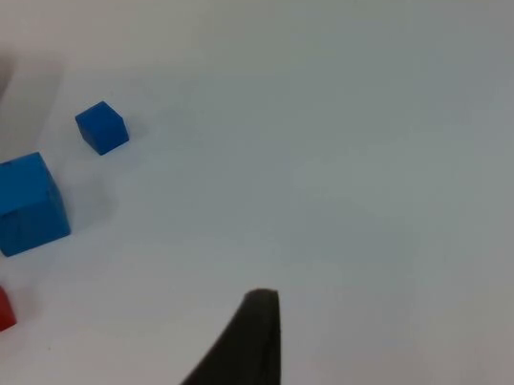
### Find the depth of the small blue block seen at (100, 128). Round it.
about 50cm

### Before the grasp: does the small blue block seen at (100, 128) fit within a 2cm grip aperture?
no

